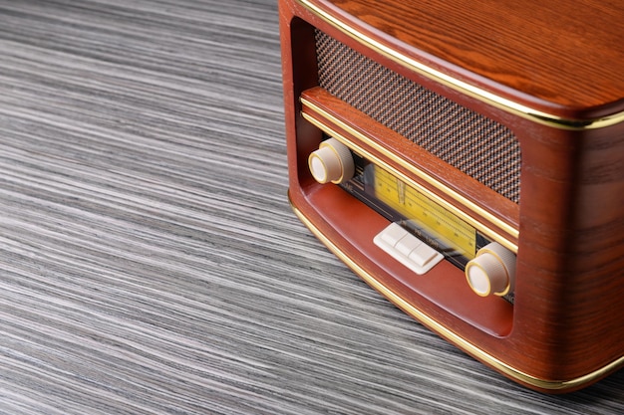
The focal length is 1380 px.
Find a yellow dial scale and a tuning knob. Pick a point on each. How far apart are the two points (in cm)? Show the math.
Yellow dial scale: at (426, 213), depth ≈ 106.6 cm
Tuning knob: at (491, 271), depth ≈ 98.3 cm
Difference across the image ≈ 5.7 cm
Depth difference = 106.6 - 98.3 = 8.3 cm
Distance = √(difference across the image² + depth difference²) = √(5.7² + 8.3²) = 10.1 cm
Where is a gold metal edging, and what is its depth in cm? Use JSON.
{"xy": [417, 173], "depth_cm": 101.5}
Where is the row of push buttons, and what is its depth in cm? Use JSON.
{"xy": [407, 249], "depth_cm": 107.3}
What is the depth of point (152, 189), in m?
1.264
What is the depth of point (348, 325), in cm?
109.3
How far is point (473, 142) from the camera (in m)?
0.973
